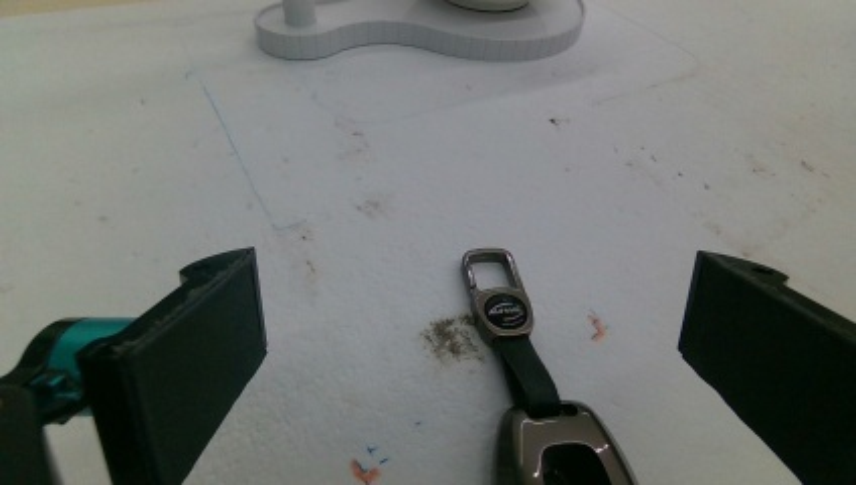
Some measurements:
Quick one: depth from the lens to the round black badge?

0.158 meters

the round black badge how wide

0.015 meters

